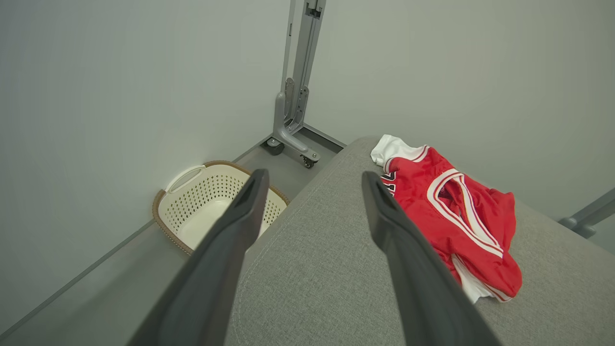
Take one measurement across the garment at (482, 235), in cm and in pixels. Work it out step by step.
Actual span ~ 25.0 cm
Opposite edges: (416, 147), (521, 286)
Apparent span = sqrt((521 - 416)**2 + (286 - 147)**2) = 174 px
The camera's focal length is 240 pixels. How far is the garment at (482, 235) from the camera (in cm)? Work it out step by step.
Distance from the camera = focal length * actual span / apparent span = 240 * 25.0 / 174 = 34.5 cm
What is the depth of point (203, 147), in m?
0.583
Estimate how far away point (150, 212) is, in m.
0.532
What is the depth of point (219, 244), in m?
0.072
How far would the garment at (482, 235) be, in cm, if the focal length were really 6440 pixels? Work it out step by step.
Distance from the camera = focal length * actual span / apparent span = 6440 * 25.0 / 174 = 925.3 cm
